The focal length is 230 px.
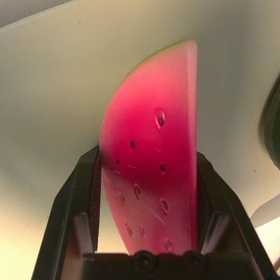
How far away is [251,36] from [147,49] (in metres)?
0.052

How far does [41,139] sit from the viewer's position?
10.8 centimetres

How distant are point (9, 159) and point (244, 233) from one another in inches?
4.10

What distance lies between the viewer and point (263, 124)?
0.140 meters

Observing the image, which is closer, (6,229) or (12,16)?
(12,16)

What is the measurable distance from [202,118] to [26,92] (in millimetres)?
89

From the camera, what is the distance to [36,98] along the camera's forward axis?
0.323ft

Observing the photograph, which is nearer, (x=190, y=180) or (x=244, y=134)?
(x=190, y=180)

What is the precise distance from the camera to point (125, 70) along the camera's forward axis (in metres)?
0.104

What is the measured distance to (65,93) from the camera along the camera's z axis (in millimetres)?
101

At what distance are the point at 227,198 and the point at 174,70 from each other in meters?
0.050

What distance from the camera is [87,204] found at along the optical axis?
78mm

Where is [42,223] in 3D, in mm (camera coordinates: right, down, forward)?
(-58, 49, 131)

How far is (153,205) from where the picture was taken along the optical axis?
3.89 inches

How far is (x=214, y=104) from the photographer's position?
12.4 centimetres

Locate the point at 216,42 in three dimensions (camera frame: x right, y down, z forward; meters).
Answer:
(0.035, -0.045, 0.109)

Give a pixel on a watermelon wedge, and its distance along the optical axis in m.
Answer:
(155,157), 0.089 m
